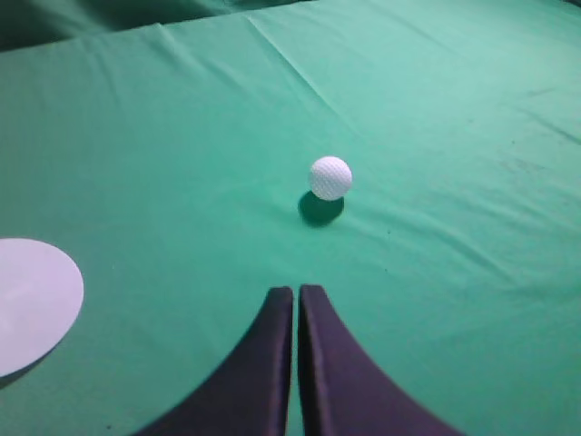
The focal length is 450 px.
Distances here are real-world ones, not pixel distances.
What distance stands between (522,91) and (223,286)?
1.460 feet

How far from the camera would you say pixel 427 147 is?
0.47 meters

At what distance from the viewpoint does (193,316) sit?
0.33 metres

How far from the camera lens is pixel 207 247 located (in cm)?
37.5

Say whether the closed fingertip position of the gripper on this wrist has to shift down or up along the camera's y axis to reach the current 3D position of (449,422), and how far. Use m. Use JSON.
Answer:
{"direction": "down", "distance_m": 0.107}

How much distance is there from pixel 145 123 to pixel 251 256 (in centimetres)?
22.0

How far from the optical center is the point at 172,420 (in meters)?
0.06

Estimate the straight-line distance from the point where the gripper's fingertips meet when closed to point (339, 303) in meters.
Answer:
0.23

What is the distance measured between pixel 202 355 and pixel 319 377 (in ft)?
0.83

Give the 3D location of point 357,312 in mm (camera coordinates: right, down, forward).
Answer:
(50, 82, 336)

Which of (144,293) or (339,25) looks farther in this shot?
(339,25)

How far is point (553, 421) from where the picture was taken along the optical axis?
0.940 ft

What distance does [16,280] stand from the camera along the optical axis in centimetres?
33.9

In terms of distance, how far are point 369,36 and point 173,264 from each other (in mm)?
454

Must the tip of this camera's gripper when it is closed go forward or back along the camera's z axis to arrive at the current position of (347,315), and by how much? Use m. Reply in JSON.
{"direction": "forward", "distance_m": 0.214}

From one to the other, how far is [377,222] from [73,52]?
1.518 ft

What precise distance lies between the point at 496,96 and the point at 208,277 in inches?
16.27

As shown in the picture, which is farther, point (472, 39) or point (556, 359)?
point (472, 39)

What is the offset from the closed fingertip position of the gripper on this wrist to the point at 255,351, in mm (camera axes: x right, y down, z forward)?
(-9, -4, -36)

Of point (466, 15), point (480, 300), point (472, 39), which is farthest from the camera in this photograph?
point (466, 15)

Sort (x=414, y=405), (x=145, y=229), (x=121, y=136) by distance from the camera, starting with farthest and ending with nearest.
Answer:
(x=121, y=136) → (x=145, y=229) → (x=414, y=405)

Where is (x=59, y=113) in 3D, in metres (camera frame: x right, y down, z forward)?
(-0.255, -0.099, 0.498)

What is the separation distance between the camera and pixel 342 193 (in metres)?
0.40

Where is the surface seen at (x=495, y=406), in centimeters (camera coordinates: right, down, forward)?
(13.3, 13.2, 29.2)

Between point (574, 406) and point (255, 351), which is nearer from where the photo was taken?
point (255, 351)

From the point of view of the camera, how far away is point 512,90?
1.826 feet

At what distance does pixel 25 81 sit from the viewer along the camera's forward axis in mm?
541
